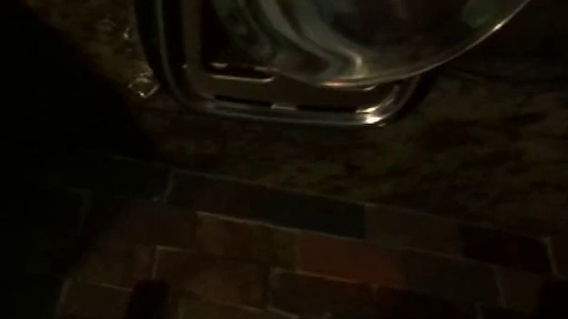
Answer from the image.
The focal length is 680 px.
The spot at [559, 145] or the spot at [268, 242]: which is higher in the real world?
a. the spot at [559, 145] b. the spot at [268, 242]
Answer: b.
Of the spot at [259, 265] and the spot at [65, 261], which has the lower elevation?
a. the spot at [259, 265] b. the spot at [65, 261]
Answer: a.
